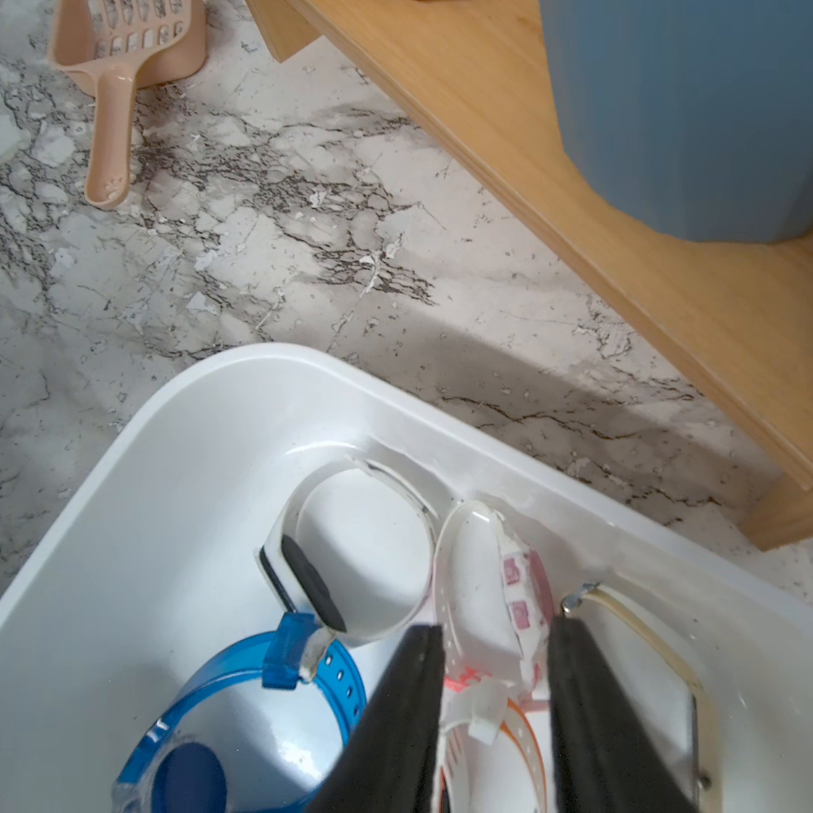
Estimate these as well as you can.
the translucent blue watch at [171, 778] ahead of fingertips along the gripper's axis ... 2.2 cm
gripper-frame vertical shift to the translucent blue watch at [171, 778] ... 8.9 cm down
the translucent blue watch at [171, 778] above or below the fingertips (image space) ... below
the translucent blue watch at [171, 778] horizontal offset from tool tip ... 10.0 cm left
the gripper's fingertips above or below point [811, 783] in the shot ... above
